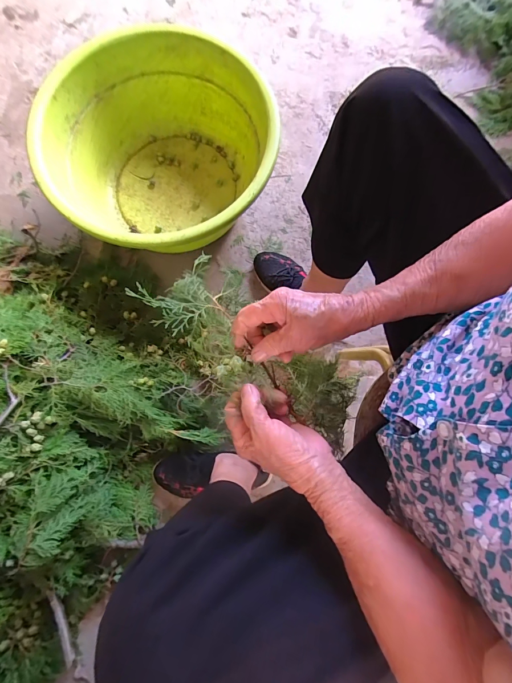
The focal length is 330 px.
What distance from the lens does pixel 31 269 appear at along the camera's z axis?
0.674 metres

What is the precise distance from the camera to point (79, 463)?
1.925 ft

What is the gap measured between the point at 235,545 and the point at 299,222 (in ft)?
2.233

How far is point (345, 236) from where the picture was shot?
19.56 inches

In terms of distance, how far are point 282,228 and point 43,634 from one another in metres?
0.929

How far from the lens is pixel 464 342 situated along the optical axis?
0.265 meters

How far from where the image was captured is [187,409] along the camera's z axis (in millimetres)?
692

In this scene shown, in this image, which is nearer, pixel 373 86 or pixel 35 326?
pixel 373 86

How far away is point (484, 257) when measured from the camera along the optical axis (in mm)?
281

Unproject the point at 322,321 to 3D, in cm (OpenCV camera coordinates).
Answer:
(6.3, -1.9, 30.7)

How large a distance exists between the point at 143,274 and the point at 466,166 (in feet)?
2.005

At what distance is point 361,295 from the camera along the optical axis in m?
0.314

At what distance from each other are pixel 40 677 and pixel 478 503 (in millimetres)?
811

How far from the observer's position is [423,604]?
0.768 feet

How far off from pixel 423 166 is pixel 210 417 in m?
0.561

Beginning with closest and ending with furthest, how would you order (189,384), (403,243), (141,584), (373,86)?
1. (141,584)
2. (373,86)
3. (403,243)
4. (189,384)

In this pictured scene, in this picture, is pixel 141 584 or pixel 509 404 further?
pixel 141 584

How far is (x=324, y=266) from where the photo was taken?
0.541 metres

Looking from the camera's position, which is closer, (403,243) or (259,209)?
(403,243)

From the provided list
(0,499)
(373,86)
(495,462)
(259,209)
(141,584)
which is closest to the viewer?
(495,462)

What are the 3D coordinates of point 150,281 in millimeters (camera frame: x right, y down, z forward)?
(-237, -135, 735)

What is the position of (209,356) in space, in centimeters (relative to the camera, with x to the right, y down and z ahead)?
(-10.2, 3.3, 72.0)

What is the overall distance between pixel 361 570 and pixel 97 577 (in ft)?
1.868
